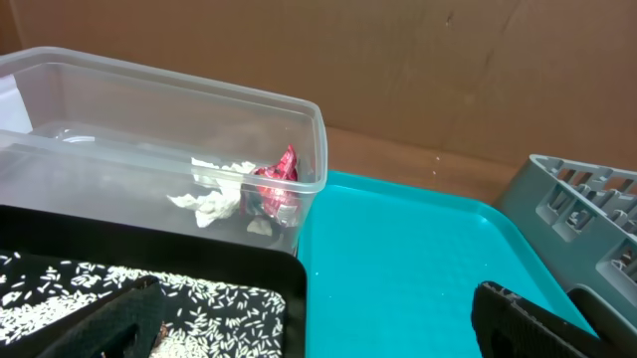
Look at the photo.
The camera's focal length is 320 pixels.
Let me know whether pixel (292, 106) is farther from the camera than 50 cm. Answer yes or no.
No

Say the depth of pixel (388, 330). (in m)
Roughly 0.281 m

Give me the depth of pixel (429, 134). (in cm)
Roughly 64.1 cm

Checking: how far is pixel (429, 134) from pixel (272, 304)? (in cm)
Roughly 49.1 cm

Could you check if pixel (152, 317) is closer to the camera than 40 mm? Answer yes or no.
No

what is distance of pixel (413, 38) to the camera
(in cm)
Roughly 54.3 cm

